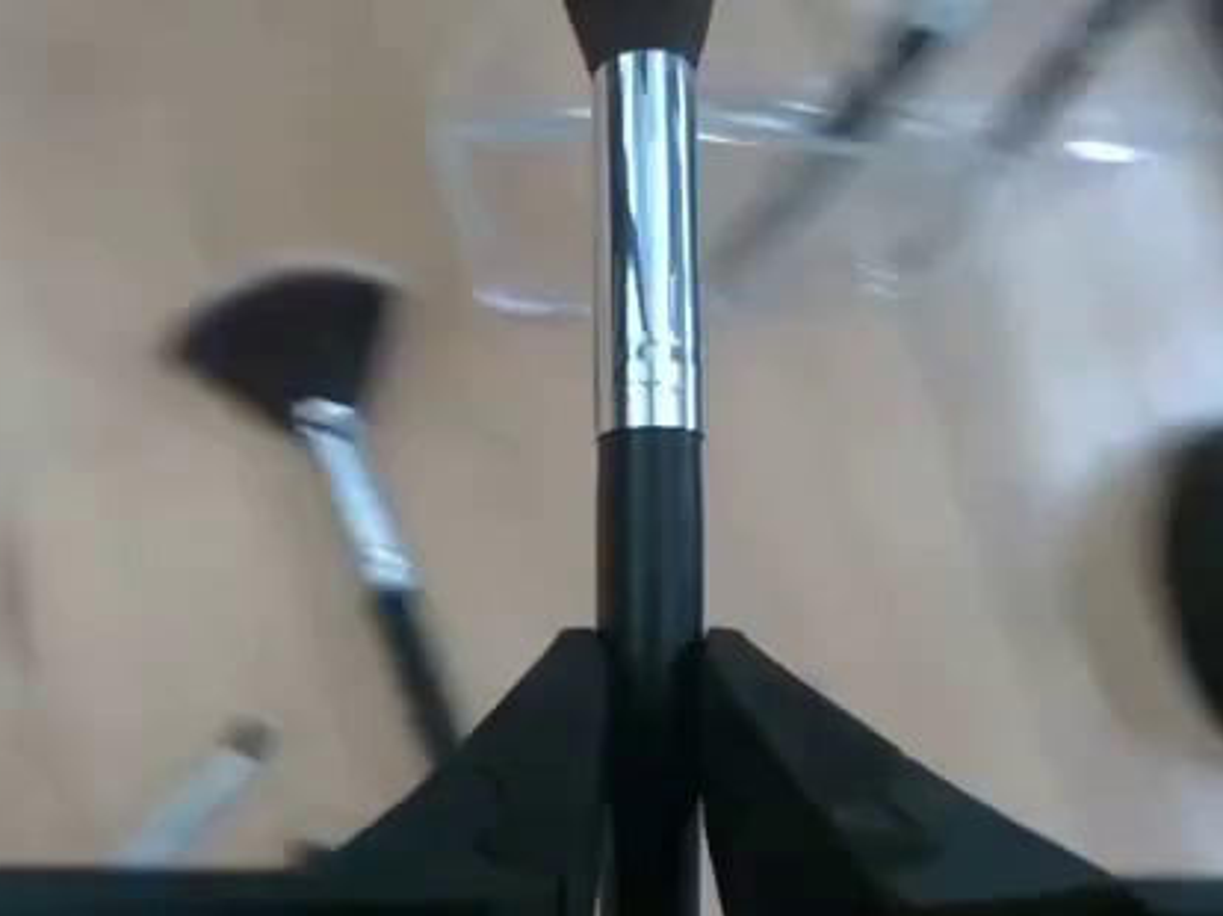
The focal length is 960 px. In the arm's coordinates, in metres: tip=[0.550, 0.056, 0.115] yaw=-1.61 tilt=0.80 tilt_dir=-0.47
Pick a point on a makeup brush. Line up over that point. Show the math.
Makeup brush: at (282, 341)
Where the gripper would land: (421, 778)
Gap right in the image: about -0.038 m
Gap up in the image: about 0.088 m
Image right, in the arm's axes = (cos(yaw), sin(yaw)) = (cos(-1.61), sin(-1.61)) = (-0.039, -0.999)
Image up, in the arm's axes = (-sin(yaw), cos(yaw)) = (0.999, -0.039)
Move = gap right * image right + gap up * image up = -0.038 * (-0.039, -0.999) + 0.088 * (0.999, -0.039) = (0.089, 0.035) m
New position = tip + move = (0.550, 0.056) + (0.089, 0.035) = (0.639, 0.091) m
Length of the move = sqrt(0.089^2 + 0.035^2) = 0.096 m
Lined up before the move (within 0.02 m)? 0.096 >= 0.02, so no
